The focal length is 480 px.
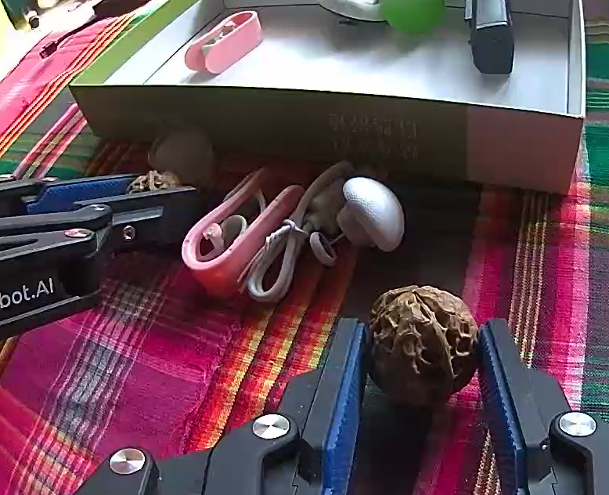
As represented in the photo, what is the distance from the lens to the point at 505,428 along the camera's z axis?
77 millimetres

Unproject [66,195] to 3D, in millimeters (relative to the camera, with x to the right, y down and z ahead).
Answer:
(-93, -18, 169)

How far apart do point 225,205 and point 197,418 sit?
0.07 meters

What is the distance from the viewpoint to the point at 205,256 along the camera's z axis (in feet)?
0.55

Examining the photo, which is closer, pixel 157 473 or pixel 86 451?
pixel 157 473

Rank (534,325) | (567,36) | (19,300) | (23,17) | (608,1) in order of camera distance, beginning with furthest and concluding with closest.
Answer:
(23,17), (608,1), (567,36), (534,325), (19,300)

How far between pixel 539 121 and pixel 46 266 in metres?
0.14

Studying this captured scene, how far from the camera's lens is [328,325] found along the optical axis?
5.83 inches

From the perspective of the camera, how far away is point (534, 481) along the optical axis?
0.206 feet

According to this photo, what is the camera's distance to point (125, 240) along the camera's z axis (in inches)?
5.72

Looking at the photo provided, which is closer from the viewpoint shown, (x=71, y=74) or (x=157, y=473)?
(x=157, y=473)

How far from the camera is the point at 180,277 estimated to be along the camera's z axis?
17.6 cm

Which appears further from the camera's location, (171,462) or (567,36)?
(567,36)

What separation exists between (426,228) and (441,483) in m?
0.09

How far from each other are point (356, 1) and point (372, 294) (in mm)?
171

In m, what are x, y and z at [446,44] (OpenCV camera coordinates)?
(0.070, -0.105, 0.225)

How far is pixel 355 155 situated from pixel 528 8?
0.15 m

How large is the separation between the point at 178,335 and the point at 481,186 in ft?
0.39

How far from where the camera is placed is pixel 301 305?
6.11 inches

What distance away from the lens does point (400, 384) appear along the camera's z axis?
0.353 ft

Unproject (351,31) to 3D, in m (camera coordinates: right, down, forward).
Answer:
(0.023, -0.122, 0.254)

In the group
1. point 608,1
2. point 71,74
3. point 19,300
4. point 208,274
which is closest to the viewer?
point 19,300

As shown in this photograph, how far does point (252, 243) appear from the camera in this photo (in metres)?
0.16
